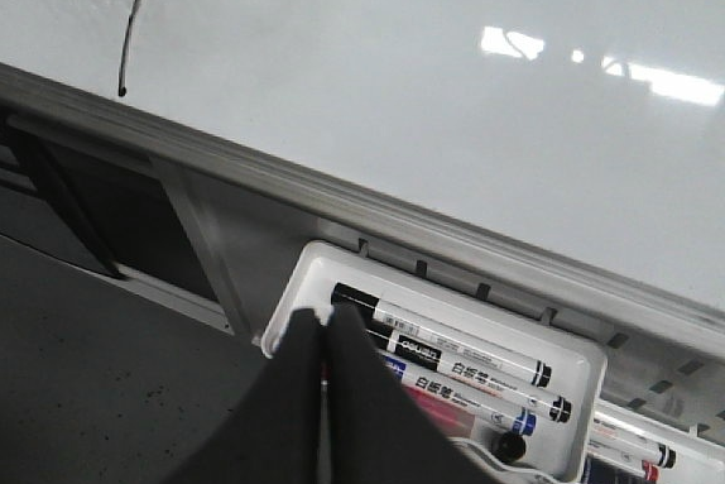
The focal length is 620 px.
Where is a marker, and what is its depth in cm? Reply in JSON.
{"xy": [527, 368], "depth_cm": 37.8}
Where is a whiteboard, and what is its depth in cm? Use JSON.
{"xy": [502, 63], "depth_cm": 23.9}
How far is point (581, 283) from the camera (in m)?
0.250
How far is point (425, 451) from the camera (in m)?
0.070
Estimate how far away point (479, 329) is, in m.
0.390
